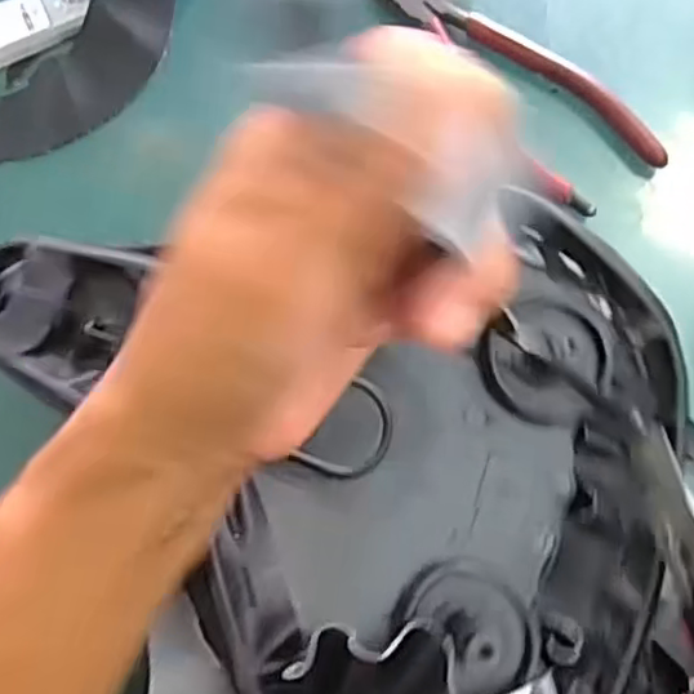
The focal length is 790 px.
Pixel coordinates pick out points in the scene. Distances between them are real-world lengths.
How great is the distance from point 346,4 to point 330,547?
229 millimetres

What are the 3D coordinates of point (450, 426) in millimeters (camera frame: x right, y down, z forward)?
(34, 25, 278)

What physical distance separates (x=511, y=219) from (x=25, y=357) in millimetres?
172

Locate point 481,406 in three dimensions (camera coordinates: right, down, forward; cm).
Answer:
(4.5, 1.8, 28.0)

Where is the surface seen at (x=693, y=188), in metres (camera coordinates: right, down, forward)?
(0.147, -0.069, 0.342)

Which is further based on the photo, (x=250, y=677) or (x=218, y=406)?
(x=250, y=677)

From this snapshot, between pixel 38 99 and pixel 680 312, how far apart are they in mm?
292

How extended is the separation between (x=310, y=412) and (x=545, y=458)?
0.332 feet

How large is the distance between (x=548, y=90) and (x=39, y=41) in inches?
8.98

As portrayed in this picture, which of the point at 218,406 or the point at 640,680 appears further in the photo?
the point at 640,680

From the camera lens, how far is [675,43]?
350 millimetres

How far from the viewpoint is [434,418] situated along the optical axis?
278 mm

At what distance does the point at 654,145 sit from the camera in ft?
1.086

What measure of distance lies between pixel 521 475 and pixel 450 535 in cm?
3.1

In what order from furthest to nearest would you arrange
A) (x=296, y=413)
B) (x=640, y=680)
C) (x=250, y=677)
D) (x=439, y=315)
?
(x=640, y=680) → (x=250, y=677) → (x=296, y=413) → (x=439, y=315)

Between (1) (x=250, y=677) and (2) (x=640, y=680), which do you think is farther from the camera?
(2) (x=640, y=680)

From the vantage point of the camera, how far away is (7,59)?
32.9cm

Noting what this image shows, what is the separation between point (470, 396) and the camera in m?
0.281

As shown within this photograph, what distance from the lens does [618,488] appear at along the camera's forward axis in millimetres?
281

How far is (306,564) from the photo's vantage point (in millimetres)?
260

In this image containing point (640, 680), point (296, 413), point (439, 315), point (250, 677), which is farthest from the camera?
point (640, 680)

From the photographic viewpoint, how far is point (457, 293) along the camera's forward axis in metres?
0.181

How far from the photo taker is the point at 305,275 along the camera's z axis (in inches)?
6.67
